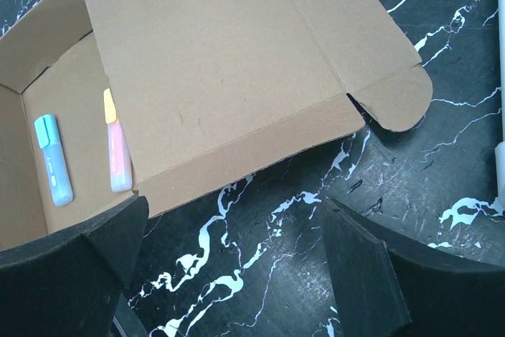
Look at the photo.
If I add a logo on one half, which half keeps it off the blue marker at (46, 130), left or right?
(1) right
(2) left
=> (1)
Is the statement 'the blue marker at (46, 130) is to the left of the gripper, as the camera sees it' true or false?
(1) true
(2) false
=> (1)
